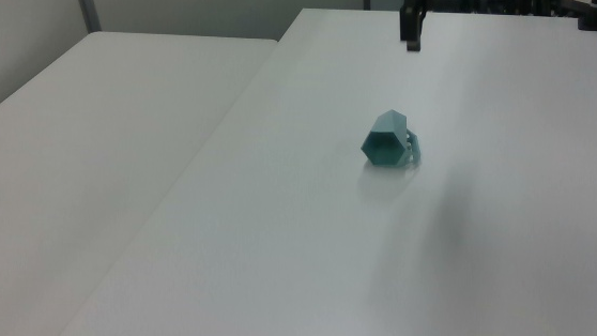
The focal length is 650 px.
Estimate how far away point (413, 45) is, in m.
1.039
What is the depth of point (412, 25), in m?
0.985
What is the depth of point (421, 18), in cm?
100.6
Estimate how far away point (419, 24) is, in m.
1.009
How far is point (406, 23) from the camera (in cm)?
98.6
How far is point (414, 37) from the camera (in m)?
1.001
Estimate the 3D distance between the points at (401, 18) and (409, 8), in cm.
2.1
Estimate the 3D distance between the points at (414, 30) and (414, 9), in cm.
3.6
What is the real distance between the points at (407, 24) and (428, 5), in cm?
13.1
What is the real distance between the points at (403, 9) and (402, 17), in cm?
1.5
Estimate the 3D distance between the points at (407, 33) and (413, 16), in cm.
3.6
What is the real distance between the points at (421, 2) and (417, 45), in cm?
7.5
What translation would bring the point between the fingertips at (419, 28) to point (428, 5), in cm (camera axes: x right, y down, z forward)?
1.7, -4.0, 1.1
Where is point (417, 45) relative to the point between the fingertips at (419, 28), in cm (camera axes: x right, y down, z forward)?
-1.1, 3.6, -3.5
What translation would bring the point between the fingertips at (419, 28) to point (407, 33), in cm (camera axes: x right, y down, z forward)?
-3.7, 2.6, -7.6
